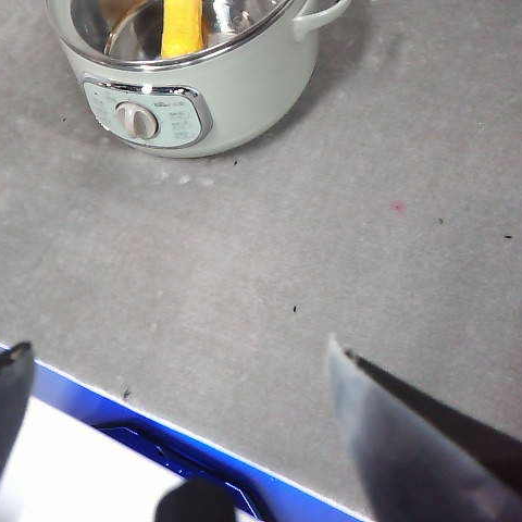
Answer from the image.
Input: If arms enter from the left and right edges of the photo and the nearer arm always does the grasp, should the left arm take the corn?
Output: yes
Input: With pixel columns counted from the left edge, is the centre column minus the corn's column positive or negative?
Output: positive
